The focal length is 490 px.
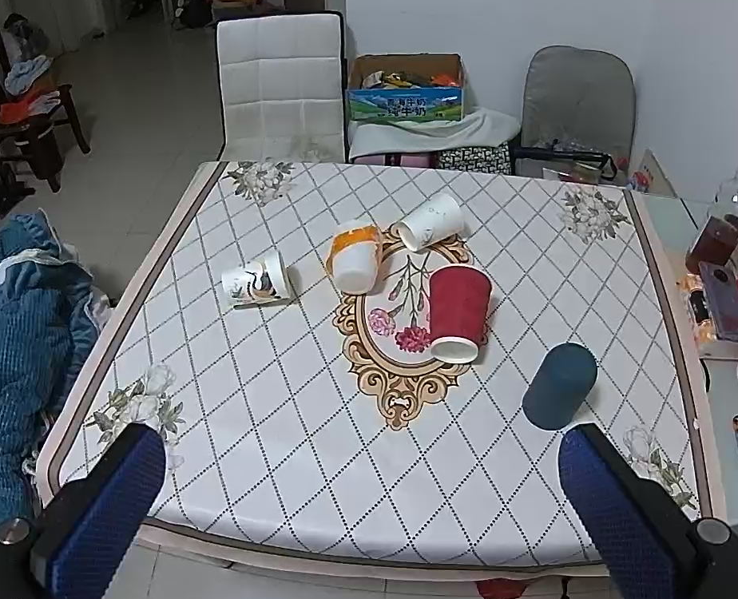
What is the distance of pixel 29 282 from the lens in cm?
94.5

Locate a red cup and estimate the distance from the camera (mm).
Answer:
(458, 312), 608 mm

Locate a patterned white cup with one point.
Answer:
(258,283)

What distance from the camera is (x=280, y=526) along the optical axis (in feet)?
1.594

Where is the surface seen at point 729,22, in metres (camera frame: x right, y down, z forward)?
(0.842, -0.628, 0.758)

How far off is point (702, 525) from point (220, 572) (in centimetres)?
124.8

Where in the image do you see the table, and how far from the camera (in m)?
(276, 461), 0.538 m

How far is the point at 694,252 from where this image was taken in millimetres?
725

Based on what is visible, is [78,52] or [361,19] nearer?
[361,19]

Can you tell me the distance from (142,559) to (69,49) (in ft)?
15.627

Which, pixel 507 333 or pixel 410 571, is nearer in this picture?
pixel 410 571

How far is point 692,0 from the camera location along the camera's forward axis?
89.6cm

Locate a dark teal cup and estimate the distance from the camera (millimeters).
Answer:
(560, 397), 510 millimeters

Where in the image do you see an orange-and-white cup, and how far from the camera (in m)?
[354,252], 0.675 m

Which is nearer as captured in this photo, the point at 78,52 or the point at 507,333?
the point at 507,333

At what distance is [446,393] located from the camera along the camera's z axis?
0.599 metres

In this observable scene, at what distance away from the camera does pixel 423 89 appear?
4.235ft

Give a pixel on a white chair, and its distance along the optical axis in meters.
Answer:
[280, 85], 1.403 meters

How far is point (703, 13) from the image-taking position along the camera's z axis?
0.863 m

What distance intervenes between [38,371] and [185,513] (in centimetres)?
67.1

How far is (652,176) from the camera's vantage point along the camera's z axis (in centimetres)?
127.4

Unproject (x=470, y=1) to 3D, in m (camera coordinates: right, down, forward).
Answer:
(0.318, -0.912, 1.272)

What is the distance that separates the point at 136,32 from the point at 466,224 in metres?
4.612
